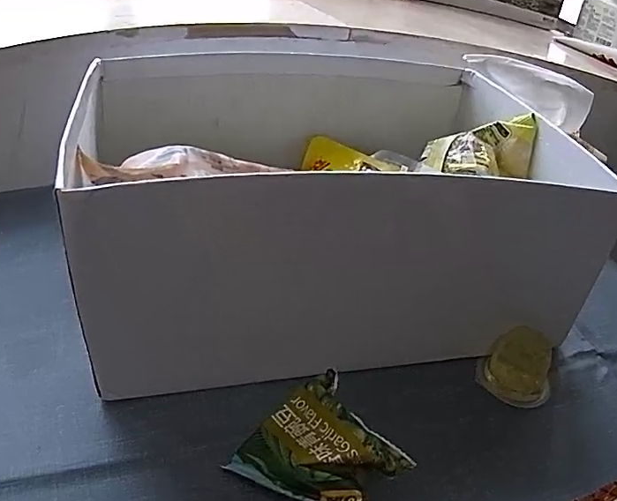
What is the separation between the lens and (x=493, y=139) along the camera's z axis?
1.181ft

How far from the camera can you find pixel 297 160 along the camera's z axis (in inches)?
16.84

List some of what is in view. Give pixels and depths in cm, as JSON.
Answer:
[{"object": "white box", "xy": [338, 264], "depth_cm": 24.2}, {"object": "green triangular packet", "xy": [317, 446], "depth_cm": 21.6}]

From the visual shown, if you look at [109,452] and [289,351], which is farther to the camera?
[289,351]

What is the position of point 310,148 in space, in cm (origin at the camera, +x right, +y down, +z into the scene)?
(0.1, -7.9, 41.2)

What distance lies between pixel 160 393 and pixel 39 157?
279 mm

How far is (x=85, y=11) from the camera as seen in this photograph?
48.4 centimetres

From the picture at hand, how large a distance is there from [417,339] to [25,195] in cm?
34.9

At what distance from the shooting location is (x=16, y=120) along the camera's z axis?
40.3cm

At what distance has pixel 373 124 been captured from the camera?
1.401ft

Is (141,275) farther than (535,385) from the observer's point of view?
No

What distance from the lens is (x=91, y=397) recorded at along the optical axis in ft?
0.84

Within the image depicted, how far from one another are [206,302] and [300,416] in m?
0.07

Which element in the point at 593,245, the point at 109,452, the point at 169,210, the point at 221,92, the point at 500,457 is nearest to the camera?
the point at 169,210

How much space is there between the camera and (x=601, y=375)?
0.32m

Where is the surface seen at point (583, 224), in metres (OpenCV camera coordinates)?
(0.144, -0.021, 0.264)

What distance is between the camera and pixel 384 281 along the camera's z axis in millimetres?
256

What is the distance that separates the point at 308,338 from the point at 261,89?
210 millimetres
